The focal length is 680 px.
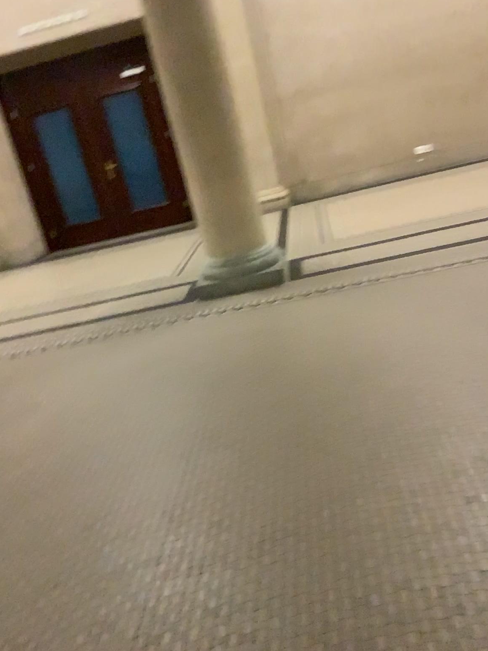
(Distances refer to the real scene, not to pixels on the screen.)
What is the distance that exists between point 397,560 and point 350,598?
0.64 feet

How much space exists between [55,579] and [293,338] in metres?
2.13

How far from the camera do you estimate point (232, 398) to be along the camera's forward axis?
3.47m

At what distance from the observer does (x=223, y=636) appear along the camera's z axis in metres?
1.90

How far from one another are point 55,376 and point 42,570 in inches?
89.0

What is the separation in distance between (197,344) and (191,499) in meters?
1.88

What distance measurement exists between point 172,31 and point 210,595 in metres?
4.11

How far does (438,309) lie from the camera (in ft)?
12.8

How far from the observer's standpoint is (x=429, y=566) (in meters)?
1.96

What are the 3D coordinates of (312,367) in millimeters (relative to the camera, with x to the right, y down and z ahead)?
(361, 220, 3598)

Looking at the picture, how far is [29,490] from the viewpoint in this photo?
3034 mm

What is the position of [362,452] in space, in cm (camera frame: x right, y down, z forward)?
(46, 49, 264)

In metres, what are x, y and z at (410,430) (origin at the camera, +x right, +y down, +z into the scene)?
(0.66, 0.42, 2.71)

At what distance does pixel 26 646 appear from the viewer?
2061mm

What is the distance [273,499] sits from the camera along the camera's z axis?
2.48 metres

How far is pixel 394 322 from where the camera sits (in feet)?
12.7

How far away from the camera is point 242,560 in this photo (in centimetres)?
219

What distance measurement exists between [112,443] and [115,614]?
1.27 m
